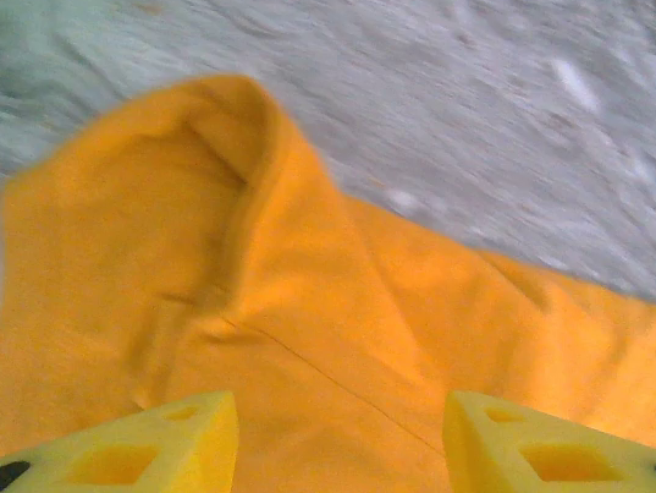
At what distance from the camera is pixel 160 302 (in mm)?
164

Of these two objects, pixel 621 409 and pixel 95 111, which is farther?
pixel 621 409

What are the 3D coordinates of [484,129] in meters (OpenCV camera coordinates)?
(0.070, -0.052, 0.212)

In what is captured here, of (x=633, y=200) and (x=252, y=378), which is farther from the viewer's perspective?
(x=633, y=200)

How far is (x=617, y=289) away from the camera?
0.753ft

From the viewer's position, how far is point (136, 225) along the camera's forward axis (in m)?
0.16

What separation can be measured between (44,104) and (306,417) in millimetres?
140

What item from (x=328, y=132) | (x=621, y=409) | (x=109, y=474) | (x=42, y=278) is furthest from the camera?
(x=621, y=409)

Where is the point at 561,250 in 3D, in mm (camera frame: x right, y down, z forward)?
(108, 2, 220)

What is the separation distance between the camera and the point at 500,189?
212 mm

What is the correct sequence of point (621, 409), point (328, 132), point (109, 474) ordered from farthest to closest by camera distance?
1. point (621, 409)
2. point (328, 132)
3. point (109, 474)

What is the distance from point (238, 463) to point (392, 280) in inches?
3.41

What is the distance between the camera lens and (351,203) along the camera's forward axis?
18.9 cm

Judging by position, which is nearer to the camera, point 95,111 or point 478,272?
point 95,111

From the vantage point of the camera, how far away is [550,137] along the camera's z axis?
0.22 metres

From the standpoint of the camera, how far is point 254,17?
183mm

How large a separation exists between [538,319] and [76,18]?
8.16 inches

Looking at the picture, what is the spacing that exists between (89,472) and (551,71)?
24.2cm

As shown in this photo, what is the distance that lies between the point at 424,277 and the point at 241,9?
12.7 cm

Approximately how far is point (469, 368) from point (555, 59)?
0.504ft

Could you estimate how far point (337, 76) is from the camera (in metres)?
0.19

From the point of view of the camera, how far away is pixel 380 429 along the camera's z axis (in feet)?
0.60

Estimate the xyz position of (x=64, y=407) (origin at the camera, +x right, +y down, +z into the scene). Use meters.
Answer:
(-0.084, 0.052, 0.154)
